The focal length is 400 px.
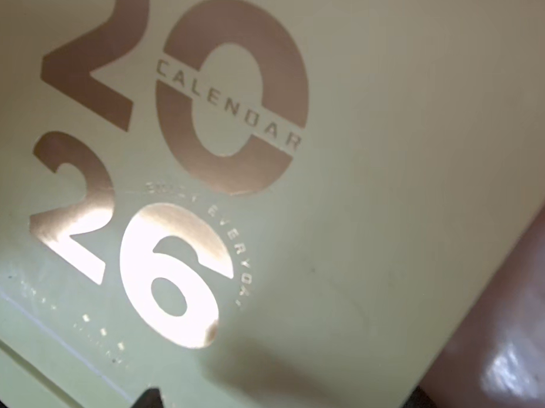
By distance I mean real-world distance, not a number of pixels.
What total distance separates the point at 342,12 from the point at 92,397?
13.7cm

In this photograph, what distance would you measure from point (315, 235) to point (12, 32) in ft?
0.298

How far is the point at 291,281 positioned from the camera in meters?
0.085

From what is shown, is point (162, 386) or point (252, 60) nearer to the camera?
point (252, 60)

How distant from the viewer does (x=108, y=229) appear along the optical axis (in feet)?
0.338

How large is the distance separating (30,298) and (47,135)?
60 mm

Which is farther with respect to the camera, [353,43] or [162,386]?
[162,386]

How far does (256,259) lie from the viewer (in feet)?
0.283

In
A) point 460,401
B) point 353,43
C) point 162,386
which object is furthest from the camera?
point 162,386

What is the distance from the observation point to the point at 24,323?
0.143 metres

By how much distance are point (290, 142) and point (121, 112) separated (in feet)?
0.134

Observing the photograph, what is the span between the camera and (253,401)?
0.329 ft

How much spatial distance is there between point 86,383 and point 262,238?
0.310ft

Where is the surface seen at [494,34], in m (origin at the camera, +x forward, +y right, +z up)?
(0.057, 0.033, 0.023)

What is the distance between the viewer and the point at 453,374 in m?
0.088

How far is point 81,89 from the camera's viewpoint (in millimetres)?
95

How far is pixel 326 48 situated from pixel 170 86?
34mm

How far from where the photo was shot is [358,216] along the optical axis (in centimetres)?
7.7

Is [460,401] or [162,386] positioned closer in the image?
[460,401]

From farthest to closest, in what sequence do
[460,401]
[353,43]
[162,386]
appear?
1. [162,386]
2. [460,401]
3. [353,43]

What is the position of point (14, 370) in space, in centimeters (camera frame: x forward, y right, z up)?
(15.9, -10.1, -6.1)

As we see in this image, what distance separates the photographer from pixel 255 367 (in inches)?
3.81

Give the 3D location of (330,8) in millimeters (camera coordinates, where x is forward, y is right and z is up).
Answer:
(65, 10, 31)
